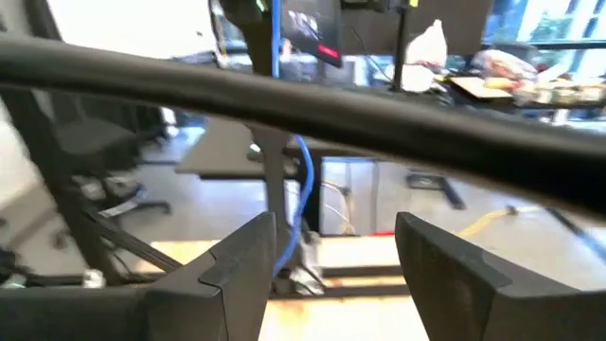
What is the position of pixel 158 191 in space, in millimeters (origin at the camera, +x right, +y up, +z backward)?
(-1157, -157, -2349)

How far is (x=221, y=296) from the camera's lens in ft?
0.189

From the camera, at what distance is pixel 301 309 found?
0.637 metres

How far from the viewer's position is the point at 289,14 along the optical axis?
1.064 m

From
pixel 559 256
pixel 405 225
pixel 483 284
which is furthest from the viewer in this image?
pixel 559 256

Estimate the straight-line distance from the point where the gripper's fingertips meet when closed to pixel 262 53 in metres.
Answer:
0.340

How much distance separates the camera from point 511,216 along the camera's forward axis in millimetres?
2096

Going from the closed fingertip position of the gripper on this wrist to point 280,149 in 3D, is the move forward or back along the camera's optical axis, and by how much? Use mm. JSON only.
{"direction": "forward", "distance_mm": 425}

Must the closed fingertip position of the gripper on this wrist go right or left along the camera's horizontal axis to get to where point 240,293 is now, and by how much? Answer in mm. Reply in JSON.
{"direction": "left", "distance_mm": 26}

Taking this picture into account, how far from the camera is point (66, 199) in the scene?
0.510 m

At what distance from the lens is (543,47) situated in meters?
3.040

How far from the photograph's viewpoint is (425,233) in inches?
3.35

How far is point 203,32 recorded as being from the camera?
270.2 centimetres

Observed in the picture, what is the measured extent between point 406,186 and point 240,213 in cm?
131.8

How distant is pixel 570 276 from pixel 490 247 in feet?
1.274

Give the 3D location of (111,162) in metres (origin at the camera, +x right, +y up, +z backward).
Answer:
(-1.619, 0.074, -2.488)

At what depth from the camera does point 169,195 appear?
2299 mm

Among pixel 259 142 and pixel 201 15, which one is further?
pixel 201 15

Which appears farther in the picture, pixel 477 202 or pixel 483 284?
pixel 477 202

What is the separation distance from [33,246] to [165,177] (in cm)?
93.3

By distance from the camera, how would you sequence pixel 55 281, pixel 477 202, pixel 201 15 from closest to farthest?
pixel 55 281, pixel 477 202, pixel 201 15

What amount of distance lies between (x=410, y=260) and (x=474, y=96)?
2.035m

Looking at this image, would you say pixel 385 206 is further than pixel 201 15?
No

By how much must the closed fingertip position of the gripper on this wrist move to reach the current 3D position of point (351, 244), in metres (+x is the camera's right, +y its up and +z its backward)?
(0.101, -0.171, -0.683)

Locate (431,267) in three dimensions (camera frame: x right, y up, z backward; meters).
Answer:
(0.032, -0.025, -0.080)

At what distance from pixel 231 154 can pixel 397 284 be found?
23.38 inches

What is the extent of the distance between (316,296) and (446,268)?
24.99 inches
